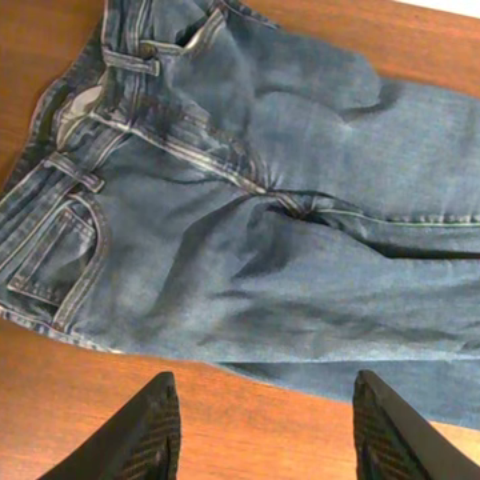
- the waistband near x=55, y=174 left-right offset: left: 19.8 cm
- fingertips to the waistband near x=55, y=174 along approach axis: 31.3 cm
